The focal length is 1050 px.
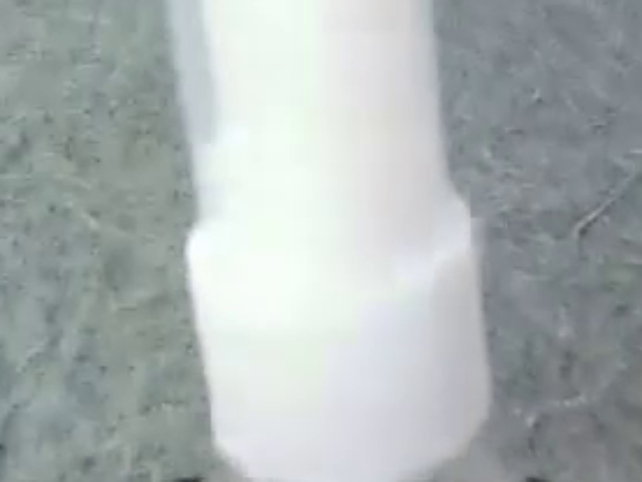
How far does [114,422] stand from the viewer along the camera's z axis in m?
0.34

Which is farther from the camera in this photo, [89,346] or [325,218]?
[89,346]

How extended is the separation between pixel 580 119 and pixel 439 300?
389 mm

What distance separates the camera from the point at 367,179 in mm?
80

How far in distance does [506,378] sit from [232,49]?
1.055 ft

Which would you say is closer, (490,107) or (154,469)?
(154,469)

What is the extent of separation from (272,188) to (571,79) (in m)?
0.41

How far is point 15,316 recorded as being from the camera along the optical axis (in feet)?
1.21

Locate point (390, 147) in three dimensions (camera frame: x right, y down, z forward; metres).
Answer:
(0.005, -0.007, 0.080)

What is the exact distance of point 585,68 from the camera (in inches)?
18.46

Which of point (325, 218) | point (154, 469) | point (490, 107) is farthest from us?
point (490, 107)

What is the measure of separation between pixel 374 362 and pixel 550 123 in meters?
0.39

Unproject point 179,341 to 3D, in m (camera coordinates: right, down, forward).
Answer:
(-0.048, 0.035, 0.362)

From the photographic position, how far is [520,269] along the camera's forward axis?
413 mm

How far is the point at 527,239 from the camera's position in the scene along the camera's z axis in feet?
1.38

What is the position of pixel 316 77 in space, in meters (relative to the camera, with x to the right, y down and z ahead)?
(0.000, -0.012, 0.076)

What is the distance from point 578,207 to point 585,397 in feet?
0.29

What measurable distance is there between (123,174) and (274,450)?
1.065ft

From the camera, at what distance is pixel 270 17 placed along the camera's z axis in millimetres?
75

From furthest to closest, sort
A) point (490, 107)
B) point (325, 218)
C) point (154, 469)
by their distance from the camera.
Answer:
point (490, 107), point (154, 469), point (325, 218)

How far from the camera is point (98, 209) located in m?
0.39

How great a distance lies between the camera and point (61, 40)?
43.4cm
